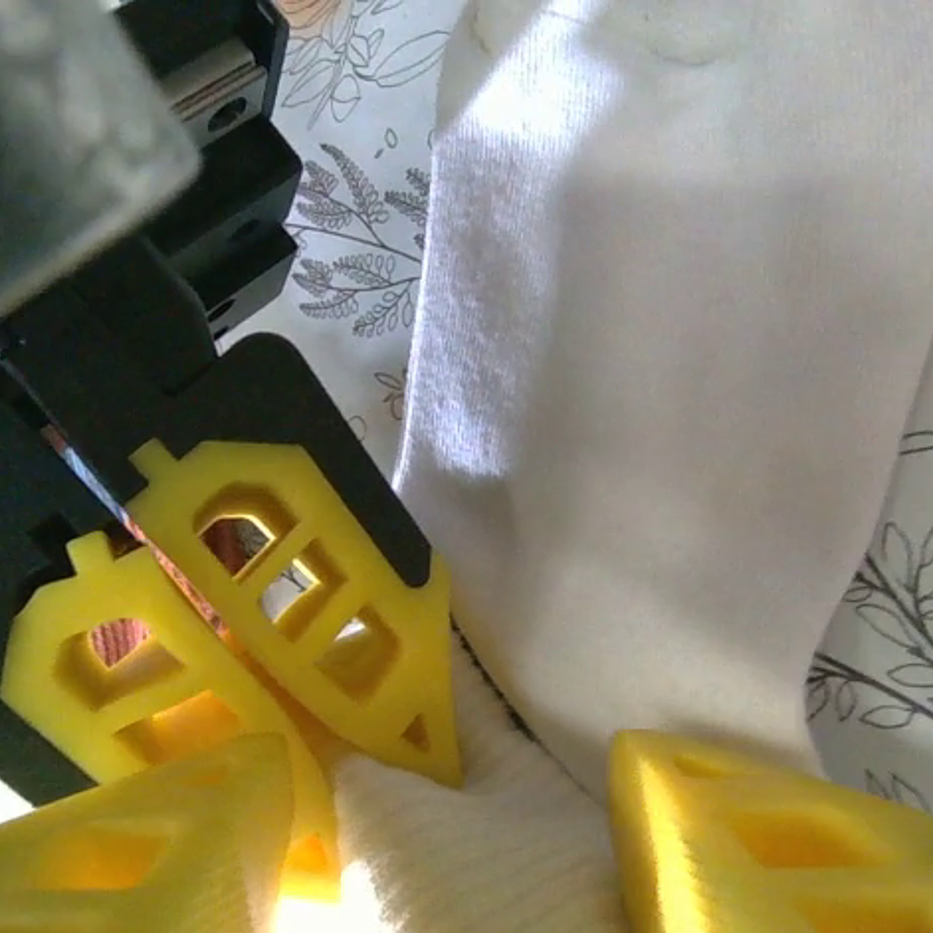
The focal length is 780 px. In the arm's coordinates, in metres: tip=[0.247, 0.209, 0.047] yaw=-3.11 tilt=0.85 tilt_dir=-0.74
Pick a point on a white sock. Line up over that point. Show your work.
White sock: pixel (694, 199)
Where the gripper would land: (565, 730)
Gap right in the picture ≈ 0.023 m
Gap up in the picture ≈ 0.075 m
Picture right, in the arm's axes = (cos(yaw), sin(yaw)) = (cos(-3.11), sin(-3.11)) = (-1.000, -0.032)
Picture up, in the arm's axes = (-sin(yaw), cos(yaw)) = (0.032, -1.000)
Move = gap right * picture right + gap up * picture up = 0.023 * (-1.000, -0.032) + 0.075 * (0.032, -1.000) = (-0.021, -0.076) m
Target = tip + move = (0.247, 0.209) + (-0.021, -0.076) = (0.226, 0.133) m
Length of the move = sqrt((-0.021)^2 + (-0.076)^2) = 0.079 m
Already lined up (within 0.02 m)? 0.079 >= 0.02, so no
